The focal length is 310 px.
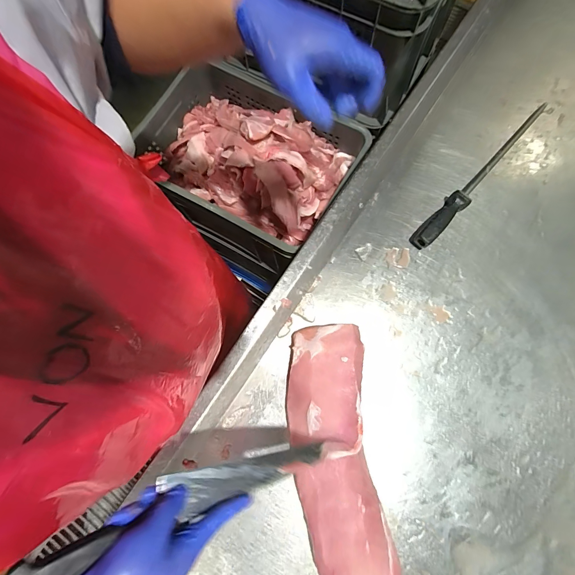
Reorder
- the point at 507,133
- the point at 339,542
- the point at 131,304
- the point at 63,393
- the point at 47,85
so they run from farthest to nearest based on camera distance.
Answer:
the point at 507,133
the point at 339,542
the point at 131,304
the point at 63,393
the point at 47,85

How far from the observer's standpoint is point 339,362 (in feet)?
1.535

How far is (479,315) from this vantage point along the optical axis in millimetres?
538

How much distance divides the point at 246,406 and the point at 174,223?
0.338 metres

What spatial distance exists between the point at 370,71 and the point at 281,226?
0.510 m

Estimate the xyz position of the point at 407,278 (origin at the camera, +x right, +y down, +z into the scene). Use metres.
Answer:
(0.217, -0.016, 0.554)

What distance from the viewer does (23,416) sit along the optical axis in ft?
0.635

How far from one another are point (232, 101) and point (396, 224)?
59.8 cm

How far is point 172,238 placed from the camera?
0.294m

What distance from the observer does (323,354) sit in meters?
0.473

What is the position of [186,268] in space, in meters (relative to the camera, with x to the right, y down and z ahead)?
(-0.105, -0.020, 0.321)

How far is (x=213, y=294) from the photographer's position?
388mm

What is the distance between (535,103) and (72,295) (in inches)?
34.36

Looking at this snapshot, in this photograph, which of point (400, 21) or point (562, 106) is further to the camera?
point (562, 106)

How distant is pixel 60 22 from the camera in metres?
0.226

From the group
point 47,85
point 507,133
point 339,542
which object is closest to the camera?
point 47,85

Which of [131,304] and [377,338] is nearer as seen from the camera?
[131,304]

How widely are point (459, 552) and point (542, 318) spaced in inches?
15.51

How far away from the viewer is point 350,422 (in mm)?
452

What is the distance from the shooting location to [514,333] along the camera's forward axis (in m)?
0.530

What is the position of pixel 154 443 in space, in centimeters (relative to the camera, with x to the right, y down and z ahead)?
(-16.5, 19.3, 37.9)

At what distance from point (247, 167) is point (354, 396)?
51.2 cm

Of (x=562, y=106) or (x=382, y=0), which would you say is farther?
(x=562, y=106)
